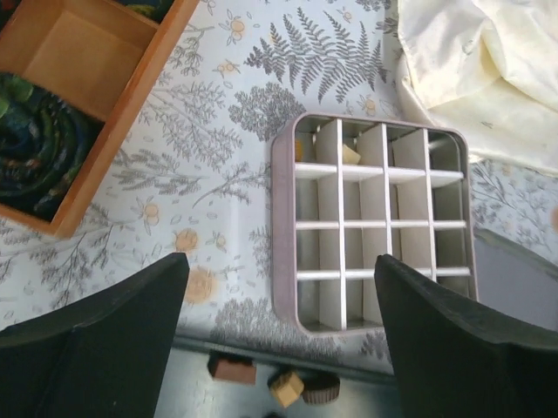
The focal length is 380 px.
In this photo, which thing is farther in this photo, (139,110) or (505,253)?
(505,253)

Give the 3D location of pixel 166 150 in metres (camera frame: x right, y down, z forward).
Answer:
(-0.097, -0.051, 0.327)

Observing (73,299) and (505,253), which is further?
(505,253)

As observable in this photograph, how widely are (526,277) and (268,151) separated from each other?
1.119ft

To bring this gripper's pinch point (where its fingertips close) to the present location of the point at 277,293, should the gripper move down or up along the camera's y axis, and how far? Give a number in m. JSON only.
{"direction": "down", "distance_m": 0.053}

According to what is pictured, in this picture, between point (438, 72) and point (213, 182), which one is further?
point (438, 72)

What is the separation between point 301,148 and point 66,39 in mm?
216

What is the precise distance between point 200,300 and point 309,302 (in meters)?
0.098

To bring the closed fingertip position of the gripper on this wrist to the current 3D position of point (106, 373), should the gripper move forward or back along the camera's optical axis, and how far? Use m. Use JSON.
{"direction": "back", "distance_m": 0.067}

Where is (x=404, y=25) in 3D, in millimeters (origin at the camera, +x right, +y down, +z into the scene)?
(132, -194, 392)

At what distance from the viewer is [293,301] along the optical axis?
0.289 m

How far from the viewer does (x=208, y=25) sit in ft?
1.156

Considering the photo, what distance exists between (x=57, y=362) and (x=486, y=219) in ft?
1.497

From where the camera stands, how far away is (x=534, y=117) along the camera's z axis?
432mm

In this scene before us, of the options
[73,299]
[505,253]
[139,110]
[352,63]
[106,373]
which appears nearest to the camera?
[106,373]

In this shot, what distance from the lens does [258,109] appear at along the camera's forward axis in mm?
357

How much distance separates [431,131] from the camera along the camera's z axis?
35.8 cm

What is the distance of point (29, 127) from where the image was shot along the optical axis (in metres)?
0.235

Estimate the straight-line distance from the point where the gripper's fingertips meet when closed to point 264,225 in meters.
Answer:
0.197

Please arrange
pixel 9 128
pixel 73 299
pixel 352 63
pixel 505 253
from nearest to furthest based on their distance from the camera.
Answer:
pixel 9 128
pixel 73 299
pixel 352 63
pixel 505 253

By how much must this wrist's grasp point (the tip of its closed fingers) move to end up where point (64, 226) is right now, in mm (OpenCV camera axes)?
(-149, -8, 110)

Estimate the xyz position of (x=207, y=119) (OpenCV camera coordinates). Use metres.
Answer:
(-0.064, -0.081, 0.341)

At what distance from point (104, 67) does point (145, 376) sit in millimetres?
289

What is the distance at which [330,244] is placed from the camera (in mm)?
329

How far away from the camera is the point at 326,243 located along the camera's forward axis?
1.100 feet

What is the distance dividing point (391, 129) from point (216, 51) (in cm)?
18.0

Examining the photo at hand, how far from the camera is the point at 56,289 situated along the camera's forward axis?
0.946 feet
